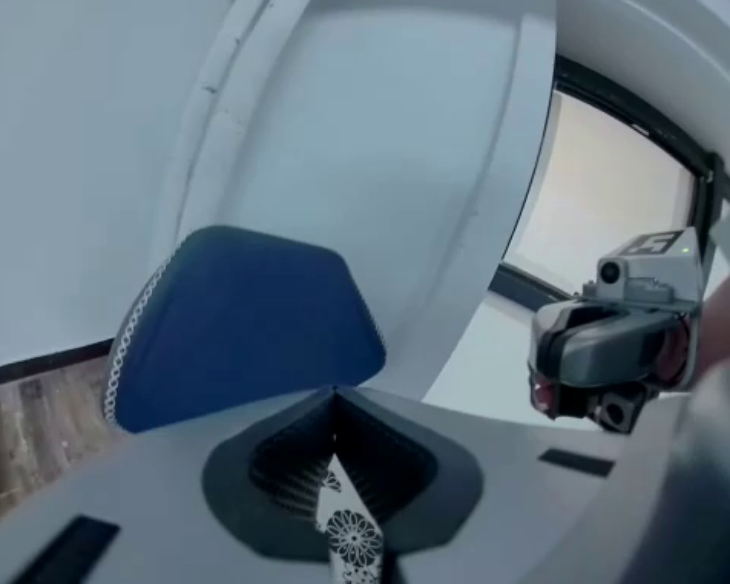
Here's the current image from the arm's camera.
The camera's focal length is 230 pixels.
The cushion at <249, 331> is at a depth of 0.29 metres.
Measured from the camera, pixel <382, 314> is 0.58 metres away.
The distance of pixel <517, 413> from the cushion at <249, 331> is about 1.06 metres.
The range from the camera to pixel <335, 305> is 0.41 metres.
